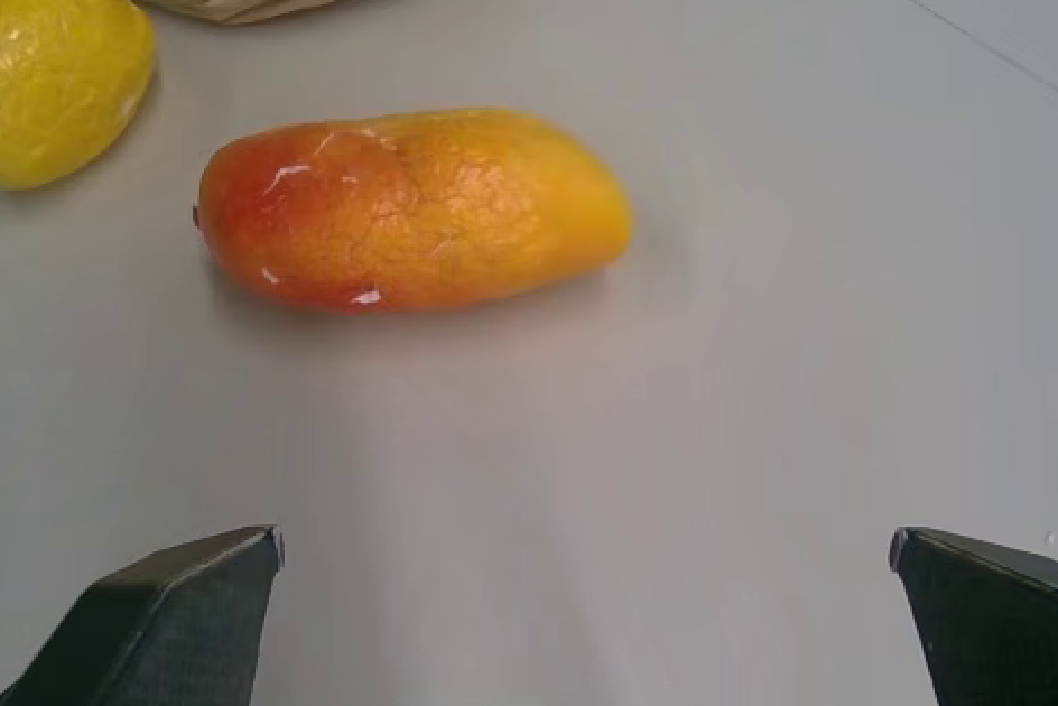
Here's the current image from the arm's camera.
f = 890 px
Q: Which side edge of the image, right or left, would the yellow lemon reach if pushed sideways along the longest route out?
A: right
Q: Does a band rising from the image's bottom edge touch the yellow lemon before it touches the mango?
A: no
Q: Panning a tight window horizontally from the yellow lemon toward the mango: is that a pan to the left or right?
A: right
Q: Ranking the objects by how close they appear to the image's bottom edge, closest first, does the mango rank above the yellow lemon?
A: yes
